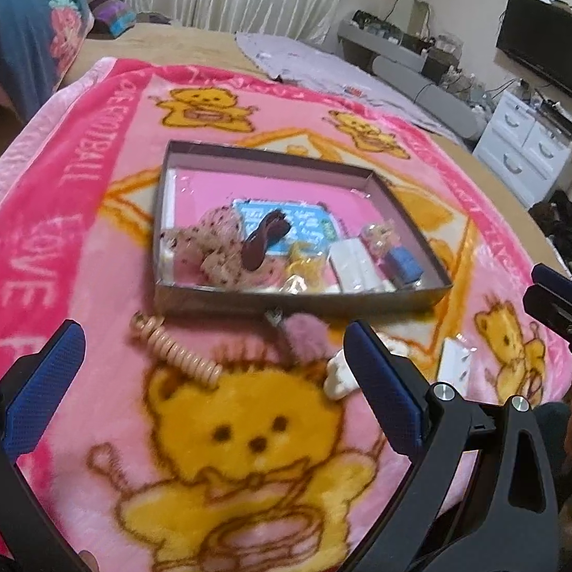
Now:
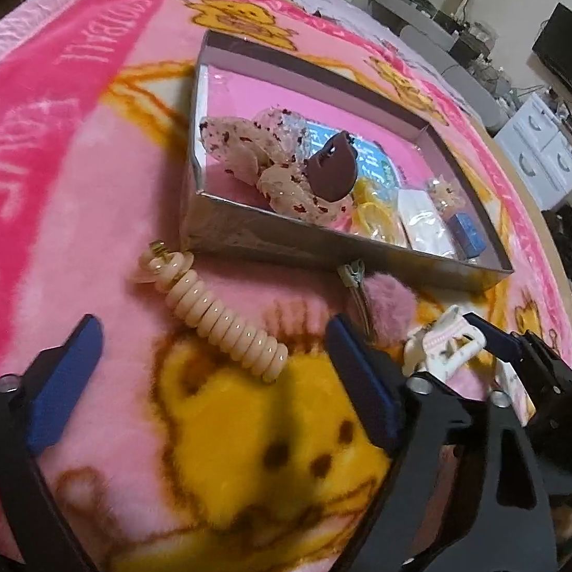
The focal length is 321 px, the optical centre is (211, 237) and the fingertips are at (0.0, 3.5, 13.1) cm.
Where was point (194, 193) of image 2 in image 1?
[156, 282]
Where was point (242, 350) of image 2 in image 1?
[192, 372]
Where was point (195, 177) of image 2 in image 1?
[158, 271]
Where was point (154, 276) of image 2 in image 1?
[139, 332]
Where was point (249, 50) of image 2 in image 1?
[206, 150]
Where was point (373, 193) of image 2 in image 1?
[301, 254]
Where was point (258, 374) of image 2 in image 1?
[204, 386]
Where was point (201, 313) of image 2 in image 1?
[166, 351]
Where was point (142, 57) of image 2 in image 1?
[123, 170]
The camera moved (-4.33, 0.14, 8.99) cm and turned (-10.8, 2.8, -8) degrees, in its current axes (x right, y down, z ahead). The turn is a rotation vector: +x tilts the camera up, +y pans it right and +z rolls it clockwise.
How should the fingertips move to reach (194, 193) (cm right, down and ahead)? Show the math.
Match in image 1: (156, 282)
Lens distortion: small
Without the rotation = (156, 282) rotated by (10.8, -2.8, 8) degrees = (139, 212)
Disparity in x = 139 - 194 = -55 px
Pixels from centre = 139 - 211 = -72 px
Depth = (focal length × move right - pixels from centre × move ahead) / disparity = (321 × (-4.33) - (-72) × 8.99) / (-55) = (-1389.93 - (-647.28)) / (-55) = -742.65 / (-55) = 13.5 cm
Right of the camera = (x - centre x) × depth / focal length = (194 - 211) × 13.5 / 321 = -0.7 cm
Down from the camera = (y - centre y) × depth / focal length = (193 - 237) × 13.5 / 321 = -1.9 cm
Offset = (right, down, depth) - fingertips = (-0.7, -1.9, 13.5) - (0.0, 3.5, 13.1) = (-0.7, -5.4, 0.4) cm
Between the fingers? no
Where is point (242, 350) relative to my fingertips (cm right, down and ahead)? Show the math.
Match in image 1: (192, 372)
Lens distortion: small
Without the rotation = (192, 372) rotated by (10.8, -2.8, 8) degrees = (164, 301)
Disparity in x = 164 - 242 = -78 px
Pixels from centre = 164 - 211 = -47 px
Depth = (focal length × move right - pixels from centre × move ahead) / disparity = (321 × (-4.33) - (-47) × 8.99) / (-78) = (-1389.93 - (-422.53)) / (-78) = -967.4 / (-78) = 12.4 cm
Right of the camera ≈ 1.2 cm
Down from the camera ≈ 4.6 cm
Offset = (right, down, depth) - fingertips = (1.2, 4.6, 12.4) - (0.0, 3.5, 13.1) = (1.2, 1.1, -0.7) cm
Between the fingers? yes
